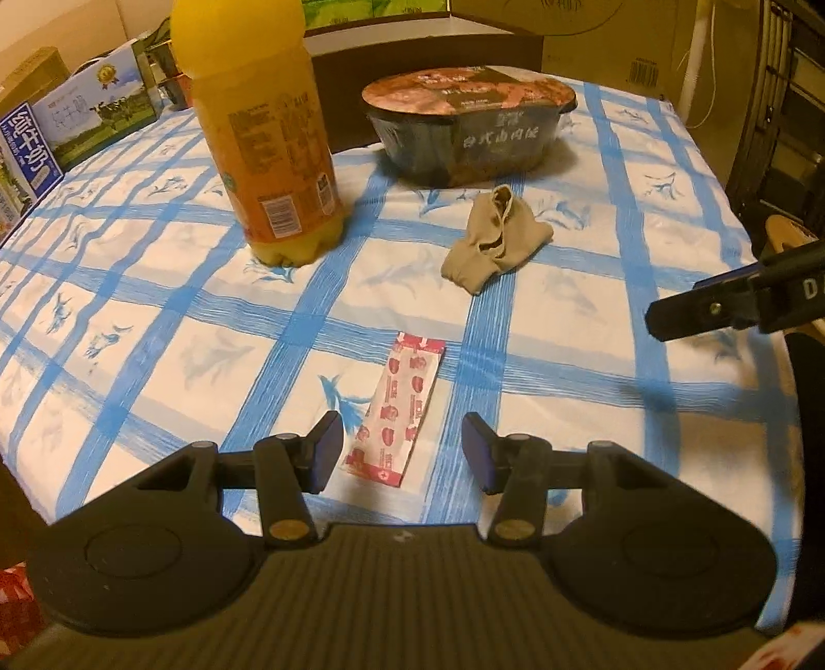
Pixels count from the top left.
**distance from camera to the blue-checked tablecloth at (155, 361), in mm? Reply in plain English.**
Along the camera's viewing axis, the blue-checked tablecloth at (155, 361) is 239 mm out.

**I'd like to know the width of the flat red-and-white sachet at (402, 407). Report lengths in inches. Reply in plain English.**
To grasp the flat red-and-white sachet at (402, 407), the gripper must open about 1.2 in.

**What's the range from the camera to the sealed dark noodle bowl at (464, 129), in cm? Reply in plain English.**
From the lens, the sealed dark noodle bowl at (464, 129) is about 27.4 cm away.

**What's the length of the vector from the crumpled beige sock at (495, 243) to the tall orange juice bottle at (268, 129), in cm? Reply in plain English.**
The actual distance between the crumpled beige sock at (495, 243) and the tall orange juice bottle at (268, 129) is close to 17.2 cm.

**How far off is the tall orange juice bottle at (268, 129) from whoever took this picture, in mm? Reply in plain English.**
The camera sees the tall orange juice bottle at (268, 129) at a depth of 207 mm.

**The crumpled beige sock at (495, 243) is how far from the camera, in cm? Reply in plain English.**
Relative to the camera, the crumpled beige sock at (495, 243) sits at a depth of 26.5 cm.

